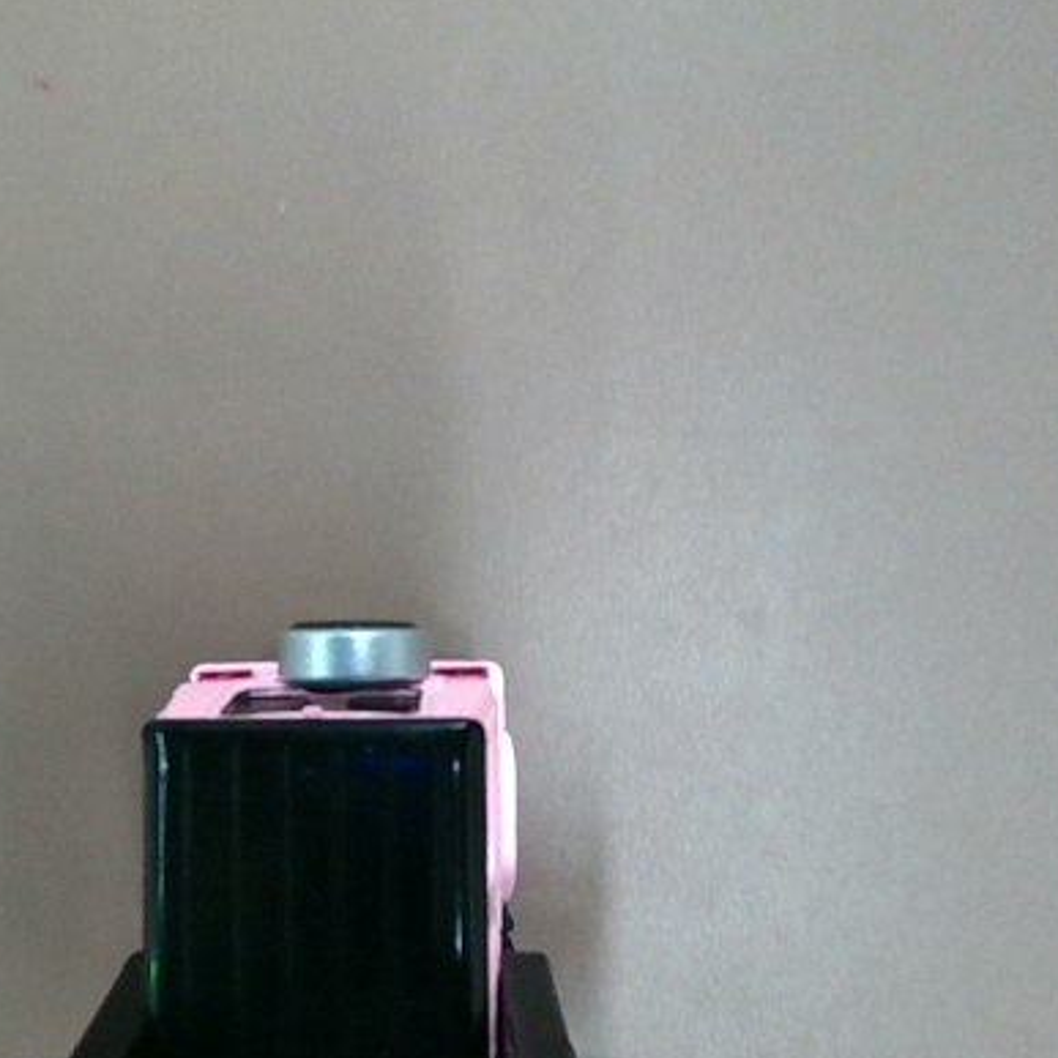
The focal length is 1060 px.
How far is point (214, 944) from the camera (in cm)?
12.6
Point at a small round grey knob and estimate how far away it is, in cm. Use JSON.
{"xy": [354, 652], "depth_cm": 13.6}
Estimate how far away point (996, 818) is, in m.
0.177
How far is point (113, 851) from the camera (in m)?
0.179
